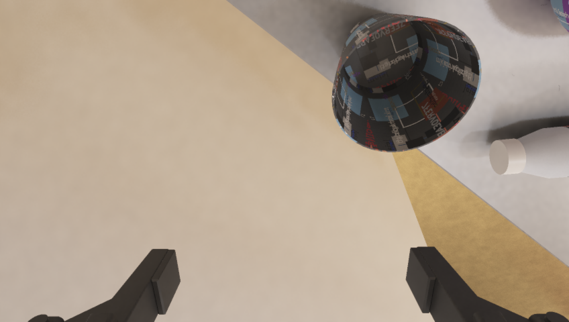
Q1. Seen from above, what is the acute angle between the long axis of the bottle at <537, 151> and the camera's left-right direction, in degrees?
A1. 9 deg

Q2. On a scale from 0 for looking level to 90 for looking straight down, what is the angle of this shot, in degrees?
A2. 53 deg

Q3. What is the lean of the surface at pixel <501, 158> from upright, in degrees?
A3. 0 deg

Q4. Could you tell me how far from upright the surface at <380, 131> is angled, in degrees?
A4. 10 deg

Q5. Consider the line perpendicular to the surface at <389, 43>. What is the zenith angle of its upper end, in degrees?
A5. 0 deg

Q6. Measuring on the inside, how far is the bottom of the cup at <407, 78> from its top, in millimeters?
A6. 70 mm

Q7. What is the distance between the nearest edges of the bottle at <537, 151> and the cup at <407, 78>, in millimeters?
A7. 98 mm

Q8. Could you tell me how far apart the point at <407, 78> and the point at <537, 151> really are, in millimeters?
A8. 123 mm

